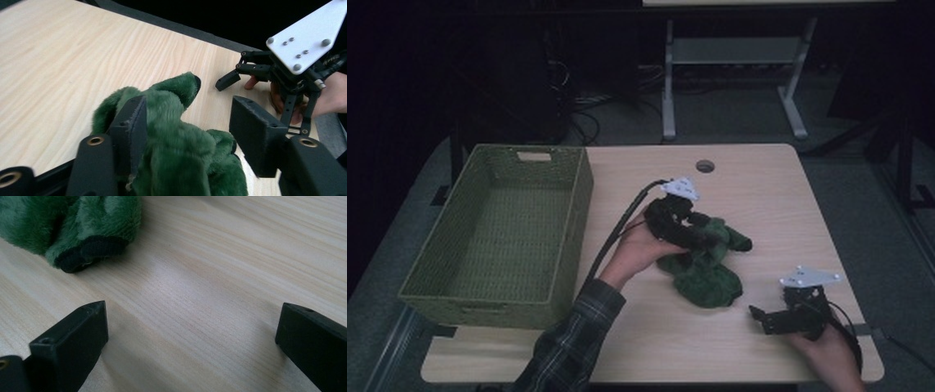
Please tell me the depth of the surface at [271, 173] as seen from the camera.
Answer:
7.6 centimeters
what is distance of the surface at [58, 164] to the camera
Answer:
19.4 centimeters
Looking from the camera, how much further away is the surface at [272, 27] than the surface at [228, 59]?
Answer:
77.5 centimeters
